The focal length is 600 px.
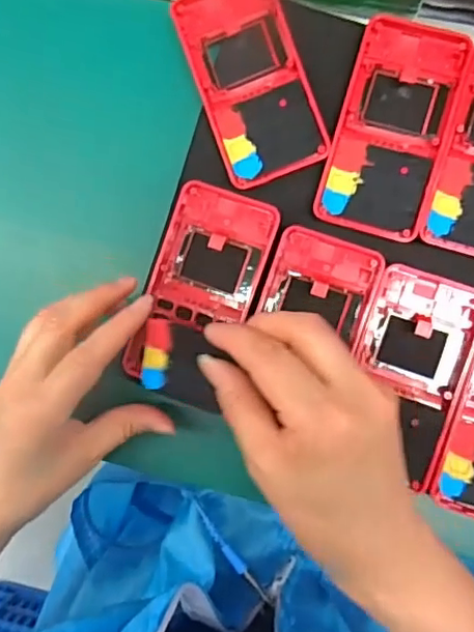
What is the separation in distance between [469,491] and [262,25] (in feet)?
0.987

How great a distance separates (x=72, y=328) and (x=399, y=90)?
23.7cm

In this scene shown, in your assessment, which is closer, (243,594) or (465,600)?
(465,600)

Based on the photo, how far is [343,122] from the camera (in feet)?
1.153

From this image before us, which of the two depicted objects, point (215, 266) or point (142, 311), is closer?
point (142, 311)

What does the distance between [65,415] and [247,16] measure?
10.13 inches

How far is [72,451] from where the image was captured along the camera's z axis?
33.8cm

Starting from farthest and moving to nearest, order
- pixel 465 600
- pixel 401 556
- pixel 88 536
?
pixel 88 536 > pixel 465 600 > pixel 401 556

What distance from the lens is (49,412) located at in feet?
1.030

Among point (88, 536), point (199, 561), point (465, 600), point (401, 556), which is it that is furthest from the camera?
point (88, 536)

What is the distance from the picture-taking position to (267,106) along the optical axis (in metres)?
0.355

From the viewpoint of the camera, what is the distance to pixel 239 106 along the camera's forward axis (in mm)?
357

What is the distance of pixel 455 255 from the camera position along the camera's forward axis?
1.144 feet

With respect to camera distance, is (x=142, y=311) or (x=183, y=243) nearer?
(x=142, y=311)

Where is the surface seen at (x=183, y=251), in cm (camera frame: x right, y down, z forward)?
(-3.3, -4.0, 36.7)

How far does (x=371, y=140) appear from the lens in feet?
1.157

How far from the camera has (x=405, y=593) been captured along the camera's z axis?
0.282 m

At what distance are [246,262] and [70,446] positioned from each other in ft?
0.482

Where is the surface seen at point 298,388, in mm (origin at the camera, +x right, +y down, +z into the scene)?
(27, 31, 264)

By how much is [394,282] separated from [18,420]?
0.733 ft

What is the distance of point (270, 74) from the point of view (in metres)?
0.360

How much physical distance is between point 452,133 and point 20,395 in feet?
0.918

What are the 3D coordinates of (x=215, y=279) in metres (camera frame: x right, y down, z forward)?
(-0.013, -0.023, 0.366)
